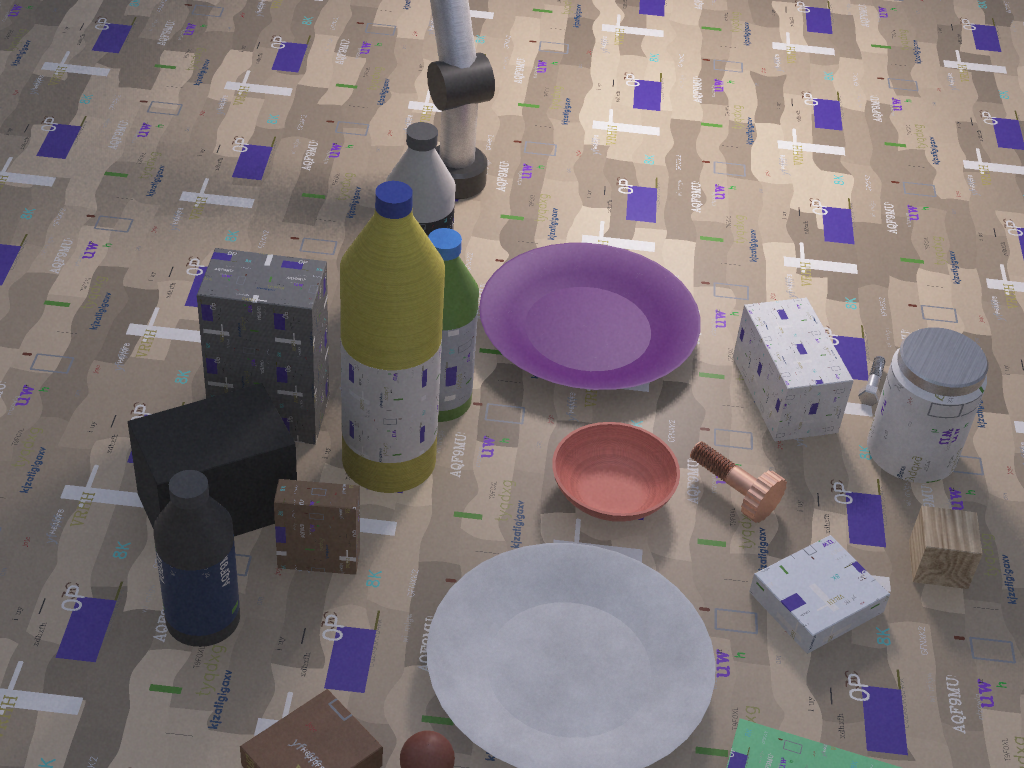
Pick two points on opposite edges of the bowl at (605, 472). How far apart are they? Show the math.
Physical span: about 11.6 cm
Endpoints: (553, 472), (679, 472)
Apparent span = 679 - 553 = 126 px
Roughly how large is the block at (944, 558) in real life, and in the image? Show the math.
Physical span: about 6.9 cm
Endpoints: (941, 585), (950, 509)
Apparent span = sqrt((950 - 941)^2 + (585 - 509)^2) = 77 px
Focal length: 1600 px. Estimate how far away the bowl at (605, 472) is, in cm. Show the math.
Depth = focal length * physical span / apparent span = 1600 * 11.6 / 126 = 147.3 cm
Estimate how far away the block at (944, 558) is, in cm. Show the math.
Depth = focal length * physical span / apparent span = 1600 * 6.9 / 77 = 143.4 cm
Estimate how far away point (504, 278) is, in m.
1.667
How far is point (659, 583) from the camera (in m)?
1.383
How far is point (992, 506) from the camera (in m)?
1.505
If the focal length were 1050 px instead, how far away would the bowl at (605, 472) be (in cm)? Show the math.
Depth = focal length * physical span / apparent span = 1050 * 11.6 / 126 = 96.7 cm
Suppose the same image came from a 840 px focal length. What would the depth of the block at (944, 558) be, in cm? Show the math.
Depth = focal length * physical span / apparent span = 840 * 6.9 / 77 = 75.3 cm
